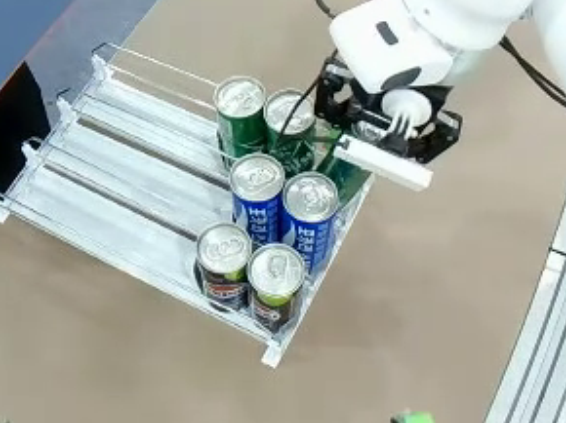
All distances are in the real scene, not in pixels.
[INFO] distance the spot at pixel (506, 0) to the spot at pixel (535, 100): 17.8 inches.
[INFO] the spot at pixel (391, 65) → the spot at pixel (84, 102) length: 18.8 inches.
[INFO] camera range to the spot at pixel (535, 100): 34.2 inches.
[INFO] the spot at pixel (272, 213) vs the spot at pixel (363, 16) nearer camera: The spot at pixel (363, 16).
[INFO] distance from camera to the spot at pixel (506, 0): 17.8 inches.
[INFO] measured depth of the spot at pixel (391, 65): 19.7 inches.
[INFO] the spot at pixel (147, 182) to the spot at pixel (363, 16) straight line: 14.9 inches.
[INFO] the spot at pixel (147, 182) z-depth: 31.5 inches.
